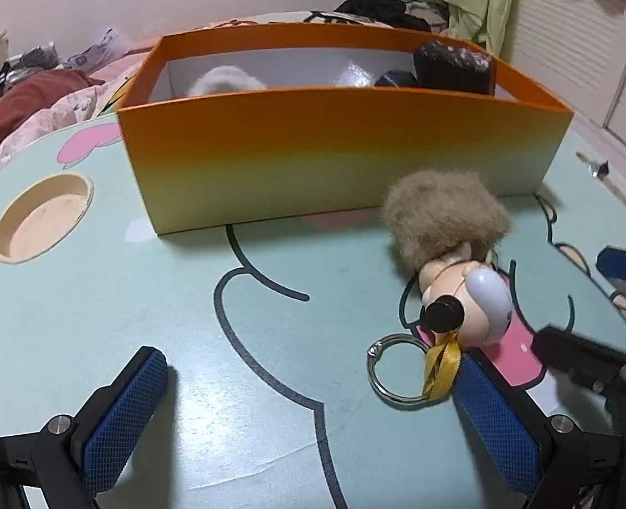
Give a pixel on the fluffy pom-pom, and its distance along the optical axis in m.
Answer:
(446, 218), 0.120 m

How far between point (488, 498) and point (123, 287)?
6.56 inches

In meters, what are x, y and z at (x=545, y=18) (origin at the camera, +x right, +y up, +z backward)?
(0.757, 0.761, -0.707)

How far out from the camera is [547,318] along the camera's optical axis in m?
0.14

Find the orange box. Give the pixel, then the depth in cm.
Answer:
(343, 154), 13.9 cm

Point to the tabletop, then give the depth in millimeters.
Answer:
(99, 304), 125 millimeters

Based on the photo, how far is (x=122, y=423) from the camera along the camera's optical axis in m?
0.07

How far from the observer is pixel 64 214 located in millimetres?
162

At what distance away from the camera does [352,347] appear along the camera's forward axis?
0.404ft

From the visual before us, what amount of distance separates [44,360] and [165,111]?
0.11 meters

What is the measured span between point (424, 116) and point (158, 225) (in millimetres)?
130

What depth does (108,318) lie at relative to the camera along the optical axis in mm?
121

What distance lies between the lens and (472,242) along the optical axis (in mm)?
122

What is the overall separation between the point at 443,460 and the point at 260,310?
0.09 meters

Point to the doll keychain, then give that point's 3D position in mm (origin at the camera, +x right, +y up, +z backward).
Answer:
(468, 295), at (53, -14, -107)

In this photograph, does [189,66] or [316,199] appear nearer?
[316,199]

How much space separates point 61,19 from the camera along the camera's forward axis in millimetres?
820

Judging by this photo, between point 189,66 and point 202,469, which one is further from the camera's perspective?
point 189,66

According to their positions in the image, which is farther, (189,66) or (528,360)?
(189,66)

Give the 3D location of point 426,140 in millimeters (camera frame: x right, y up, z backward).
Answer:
(52, 52, -145)

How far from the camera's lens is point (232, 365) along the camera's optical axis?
115 mm
